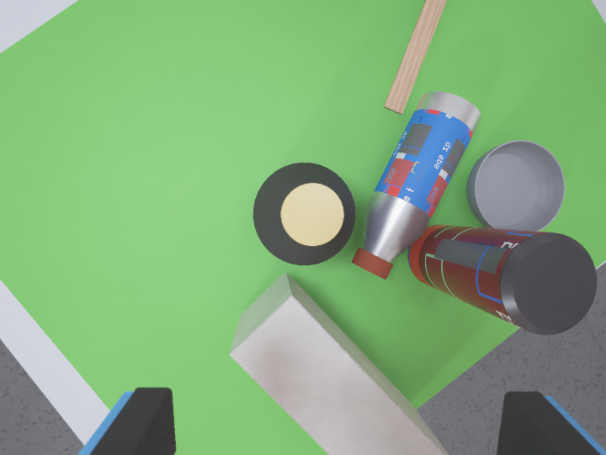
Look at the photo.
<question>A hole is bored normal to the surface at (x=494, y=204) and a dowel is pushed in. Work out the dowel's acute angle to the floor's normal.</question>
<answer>roughly 0 degrees</answer>
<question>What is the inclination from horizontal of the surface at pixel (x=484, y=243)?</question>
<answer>roughly 90 degrees</answer>
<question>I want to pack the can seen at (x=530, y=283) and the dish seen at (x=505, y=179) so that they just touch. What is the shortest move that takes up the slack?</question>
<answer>roughly 1.5 cm</answer>
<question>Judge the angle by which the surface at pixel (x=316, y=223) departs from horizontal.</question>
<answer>roughly 0 degrees</answer>
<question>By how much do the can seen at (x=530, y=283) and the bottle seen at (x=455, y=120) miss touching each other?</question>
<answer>roughly 0.5 cm</answer>
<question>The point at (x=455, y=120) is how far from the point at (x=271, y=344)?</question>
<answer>roughly 20.0 cm</answer>
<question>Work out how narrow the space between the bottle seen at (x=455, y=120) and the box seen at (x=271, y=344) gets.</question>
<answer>roughly 4.4 cm</answer>
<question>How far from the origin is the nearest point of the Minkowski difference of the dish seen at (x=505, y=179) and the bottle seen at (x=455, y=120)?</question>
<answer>roughly 1.8 cm</answer>
